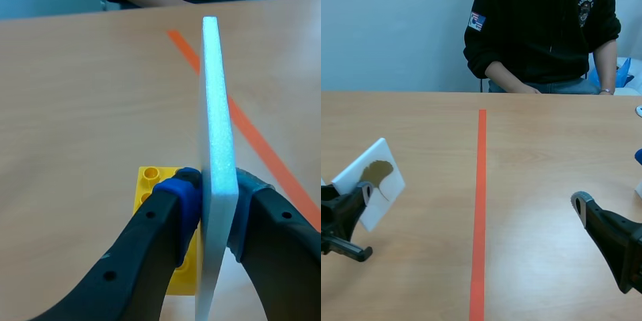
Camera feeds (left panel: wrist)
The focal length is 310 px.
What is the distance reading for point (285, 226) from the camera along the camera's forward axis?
0.078 meters

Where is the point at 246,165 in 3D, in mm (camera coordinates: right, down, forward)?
(88, 5, 312)

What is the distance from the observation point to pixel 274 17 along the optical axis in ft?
1.856

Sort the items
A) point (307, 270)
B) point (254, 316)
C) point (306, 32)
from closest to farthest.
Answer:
point (307, 270), point (254, 316), point (306, 32)

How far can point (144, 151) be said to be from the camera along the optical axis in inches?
12.64

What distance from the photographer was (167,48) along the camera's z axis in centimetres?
46.7

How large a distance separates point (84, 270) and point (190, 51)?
13.80 inches

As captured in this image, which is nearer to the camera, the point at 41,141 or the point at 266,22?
the point at 41,141

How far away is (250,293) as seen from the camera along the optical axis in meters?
0.224

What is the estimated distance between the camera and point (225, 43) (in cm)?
48.6

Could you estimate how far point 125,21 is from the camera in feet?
1.711

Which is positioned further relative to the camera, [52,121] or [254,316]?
[52,121]

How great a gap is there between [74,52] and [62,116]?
139 mm

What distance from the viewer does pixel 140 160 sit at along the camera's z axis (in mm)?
313

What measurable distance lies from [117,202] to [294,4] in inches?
22.64

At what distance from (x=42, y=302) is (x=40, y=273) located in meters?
0.022

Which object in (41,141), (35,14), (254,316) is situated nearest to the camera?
(254,316)

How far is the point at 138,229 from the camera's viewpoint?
82mm

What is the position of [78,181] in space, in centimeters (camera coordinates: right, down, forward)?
(-7.5, 2.0, 29.3)

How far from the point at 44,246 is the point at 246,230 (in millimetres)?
196

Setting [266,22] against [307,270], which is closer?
[307,270]

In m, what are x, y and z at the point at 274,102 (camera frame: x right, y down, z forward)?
(0.145, -0.073, 0.386)

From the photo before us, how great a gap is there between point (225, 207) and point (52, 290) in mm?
192
